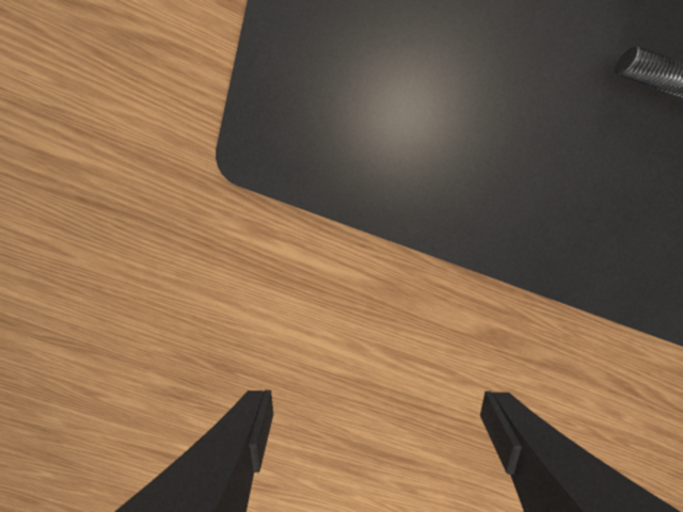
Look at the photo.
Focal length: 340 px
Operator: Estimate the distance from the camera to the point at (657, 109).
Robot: About 6.6 inches.
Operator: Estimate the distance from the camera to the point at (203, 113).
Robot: About 6.9 inches.
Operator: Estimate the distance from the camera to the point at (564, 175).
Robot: About 7.1 inches.
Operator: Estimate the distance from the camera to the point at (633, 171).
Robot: About 7.0 inches.
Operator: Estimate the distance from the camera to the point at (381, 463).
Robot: About 10.7 inches.
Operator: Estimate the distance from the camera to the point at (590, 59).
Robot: About 6.3 inches.
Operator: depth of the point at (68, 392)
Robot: The depth is 10.0 inches.
